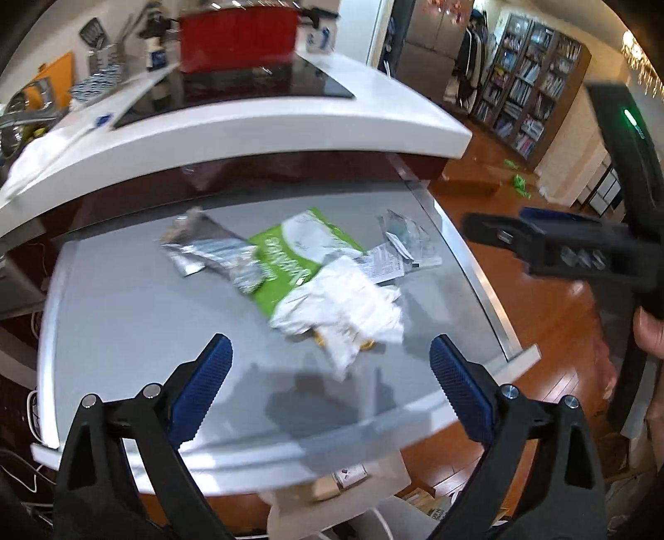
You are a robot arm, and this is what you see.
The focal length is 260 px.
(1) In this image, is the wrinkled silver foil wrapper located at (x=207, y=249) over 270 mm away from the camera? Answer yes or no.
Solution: No
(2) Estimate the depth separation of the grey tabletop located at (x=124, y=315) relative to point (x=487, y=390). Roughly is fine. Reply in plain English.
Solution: How much farther the grey tabletop located at (x=124, y=315) is than point (x=487, y=390) from the camera: 125 mm.
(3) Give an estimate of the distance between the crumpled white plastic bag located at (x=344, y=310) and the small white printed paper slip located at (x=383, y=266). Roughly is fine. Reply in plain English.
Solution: The segment joining the crumpled white plastic bag located at (x=344, y=310) and the small white printed paper slip located at (x=383, y=266) has a length of 109 mm.
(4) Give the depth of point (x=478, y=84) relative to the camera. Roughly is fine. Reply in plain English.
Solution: The distance between the lens and point (x=478, y=84) is 2155 mm.
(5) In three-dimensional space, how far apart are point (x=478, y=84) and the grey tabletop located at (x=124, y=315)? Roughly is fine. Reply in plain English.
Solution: The actual distance between point (x=478, y=84) and the grey tabletop located at (x=124, y=315) is close to 3767 mm.
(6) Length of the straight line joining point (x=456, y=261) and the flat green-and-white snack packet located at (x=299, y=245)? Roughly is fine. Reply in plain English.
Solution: A straight line from point (x=456, y=261) to the flat green-and-white snack packet located at (x=299, y=245) would be 197 mm long.
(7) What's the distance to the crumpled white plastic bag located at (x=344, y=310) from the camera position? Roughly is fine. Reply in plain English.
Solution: The distance from the camera to the crumpled white plastic bag located at (x=344, y=310) comes out to 178 mm.
